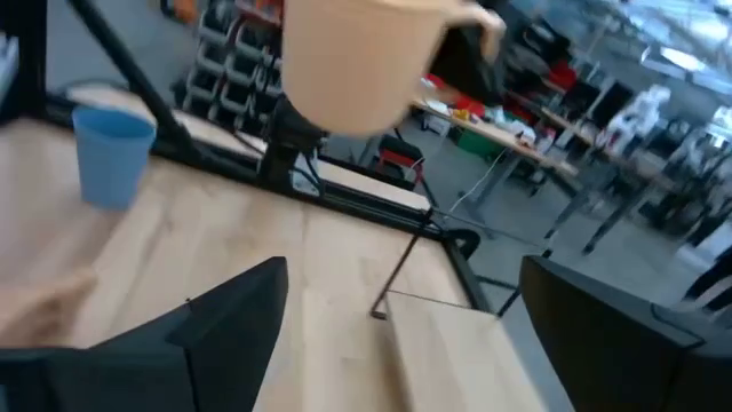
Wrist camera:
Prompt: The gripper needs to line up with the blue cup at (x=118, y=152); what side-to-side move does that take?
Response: For the blue cup at (x=118, y=152): 290mm left.

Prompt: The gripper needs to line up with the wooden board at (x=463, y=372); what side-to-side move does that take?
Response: For the wooden board at (x=463, y=372): 102mm right.

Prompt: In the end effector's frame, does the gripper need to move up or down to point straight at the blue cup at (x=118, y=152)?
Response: The gripper should go down.

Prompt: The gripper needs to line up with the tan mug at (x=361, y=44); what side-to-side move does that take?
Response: For the tan mug at (x=361, y=44): 14mm left.

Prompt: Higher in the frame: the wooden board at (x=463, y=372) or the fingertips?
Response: The fingertips are higher in the frame.

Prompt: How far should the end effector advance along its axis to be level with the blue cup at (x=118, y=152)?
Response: The blue cup at (x=118, y=152) is 309mm ahead.

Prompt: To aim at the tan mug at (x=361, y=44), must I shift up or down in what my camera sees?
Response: Up, as the camera sees it.

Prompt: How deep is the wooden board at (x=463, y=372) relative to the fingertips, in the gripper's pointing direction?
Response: 242mm in the pointing direction.

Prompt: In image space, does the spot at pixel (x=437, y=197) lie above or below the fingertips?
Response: The spot at pixel (x=437, y=197) appears above the fingertips in the camera image.

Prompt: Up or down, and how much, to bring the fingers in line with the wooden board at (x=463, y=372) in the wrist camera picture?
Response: Jog 279mm down.

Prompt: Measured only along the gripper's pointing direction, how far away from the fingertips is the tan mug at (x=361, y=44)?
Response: Around 103mm to go.

